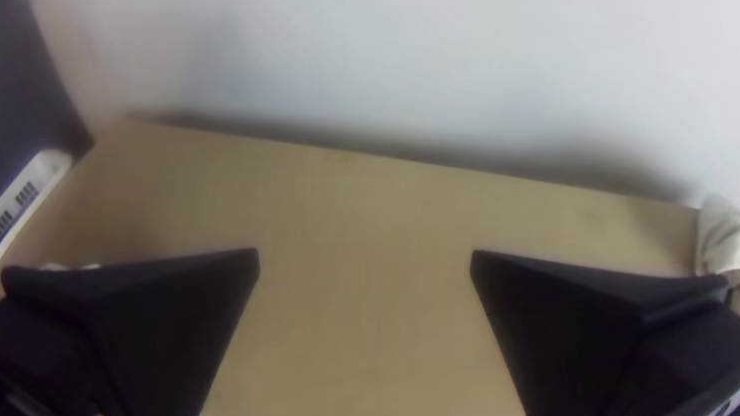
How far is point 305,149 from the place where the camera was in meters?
0.45

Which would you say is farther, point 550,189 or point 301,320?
point 550,189

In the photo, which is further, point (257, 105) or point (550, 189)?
point (257, 105)

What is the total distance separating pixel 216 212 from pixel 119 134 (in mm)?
433

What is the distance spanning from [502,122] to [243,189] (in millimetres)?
363

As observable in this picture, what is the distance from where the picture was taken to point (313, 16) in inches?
17.02

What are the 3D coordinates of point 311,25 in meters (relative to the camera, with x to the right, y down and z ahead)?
(-0.086, -0.264, 0.445)

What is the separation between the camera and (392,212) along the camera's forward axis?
1.167 feet

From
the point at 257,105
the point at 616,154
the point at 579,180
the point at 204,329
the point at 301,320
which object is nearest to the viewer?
the point at 204,329

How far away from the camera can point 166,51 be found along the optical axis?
0.60m

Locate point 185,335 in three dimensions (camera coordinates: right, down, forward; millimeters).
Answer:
(-42, 30, 67)

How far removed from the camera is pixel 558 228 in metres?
0.31

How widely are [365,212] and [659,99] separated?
0.41 meters

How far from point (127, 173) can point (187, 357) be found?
0.56m

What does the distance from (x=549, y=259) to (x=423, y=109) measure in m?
0.29

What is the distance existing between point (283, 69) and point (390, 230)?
0.35 meters

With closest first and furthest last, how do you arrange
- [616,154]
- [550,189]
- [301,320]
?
[301,320] < [550,189] < [616,154]

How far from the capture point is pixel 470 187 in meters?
0.36

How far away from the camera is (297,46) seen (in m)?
0.48

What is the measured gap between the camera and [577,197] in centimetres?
32.8

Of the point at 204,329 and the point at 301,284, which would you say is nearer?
the point at 204,329

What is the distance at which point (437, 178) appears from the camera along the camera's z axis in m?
0.38

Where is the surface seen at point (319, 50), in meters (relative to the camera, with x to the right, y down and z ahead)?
(-0.076, -0.234, 0.474)
